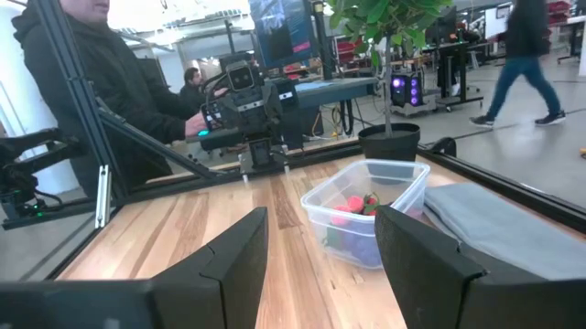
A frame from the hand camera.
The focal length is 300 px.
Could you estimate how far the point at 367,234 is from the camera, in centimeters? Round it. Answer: The point at 367,234 lies at roughly 33 cm from the camera.
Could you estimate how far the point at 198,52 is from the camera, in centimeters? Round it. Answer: The point at 198,52 lies at roughly 424 cm from the camera.
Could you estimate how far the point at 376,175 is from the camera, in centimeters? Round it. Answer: The point at 376,175 lies at roughly 48 cm from the camera.
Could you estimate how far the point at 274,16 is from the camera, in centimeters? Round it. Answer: The point at 274,16 lies at roughly 116 cm from the camera.
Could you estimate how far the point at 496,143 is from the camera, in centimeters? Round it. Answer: The point at 496,143 lies at roughly 310 cm from the camera.
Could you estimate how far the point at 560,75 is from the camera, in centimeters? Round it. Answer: The point at 560,75 lies at roughly 491 cm from the camera.
